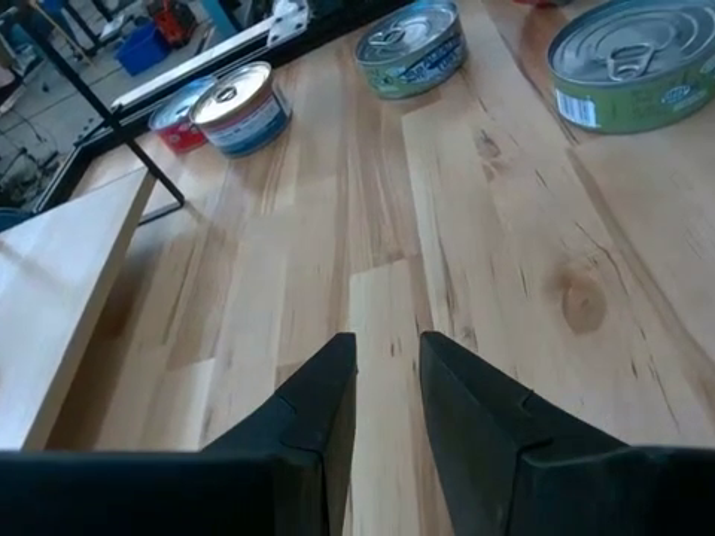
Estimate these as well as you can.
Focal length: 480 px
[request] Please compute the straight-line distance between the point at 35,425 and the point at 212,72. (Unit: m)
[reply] Straight line: 0.476 m.
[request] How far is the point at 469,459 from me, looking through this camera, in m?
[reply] It's roughly 0.074 m from the lens.
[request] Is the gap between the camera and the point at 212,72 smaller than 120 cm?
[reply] Yes.
